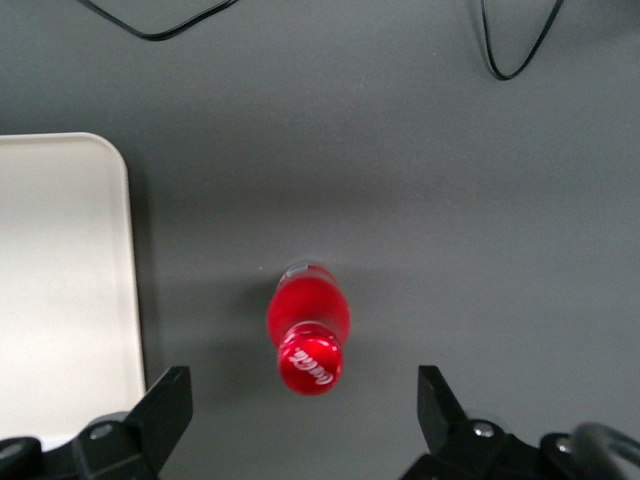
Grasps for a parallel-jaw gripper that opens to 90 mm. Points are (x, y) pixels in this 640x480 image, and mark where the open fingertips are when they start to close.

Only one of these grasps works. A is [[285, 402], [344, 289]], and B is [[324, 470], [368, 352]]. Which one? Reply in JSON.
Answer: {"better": "A", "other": "slips"}

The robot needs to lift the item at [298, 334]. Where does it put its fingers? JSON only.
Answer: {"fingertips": [[257, 348], [358, 335]]}

